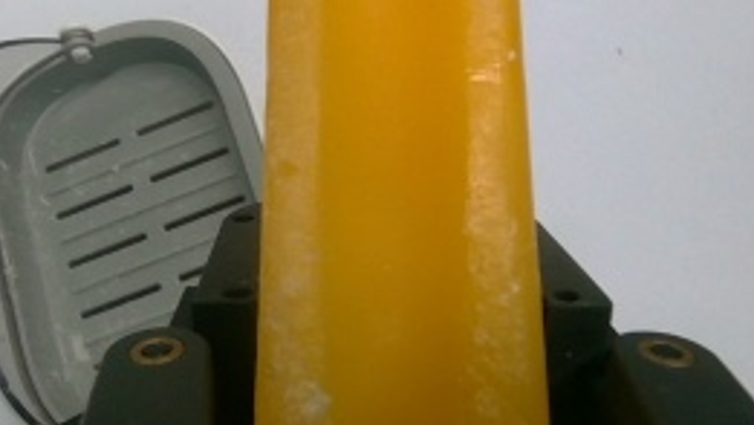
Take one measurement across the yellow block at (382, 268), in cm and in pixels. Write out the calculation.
Real size ≈ 3.3 cm
Opposite edges: (264, 268), (535, 268)
Apparent size = 535 − 264 = 271 px
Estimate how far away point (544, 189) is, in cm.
24.5
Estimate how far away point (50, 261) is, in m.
0.19
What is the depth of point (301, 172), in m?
0.08
